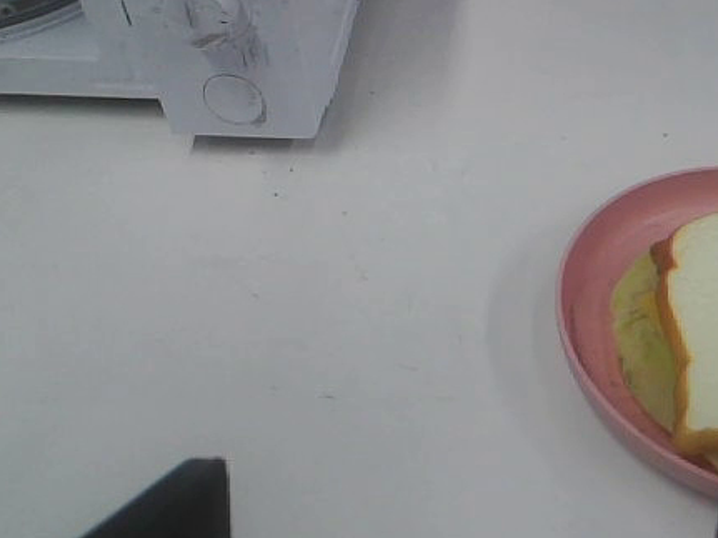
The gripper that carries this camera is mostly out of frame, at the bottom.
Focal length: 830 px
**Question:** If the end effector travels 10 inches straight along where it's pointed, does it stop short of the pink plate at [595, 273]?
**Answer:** Yes

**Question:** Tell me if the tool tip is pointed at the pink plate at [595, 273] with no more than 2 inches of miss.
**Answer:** No

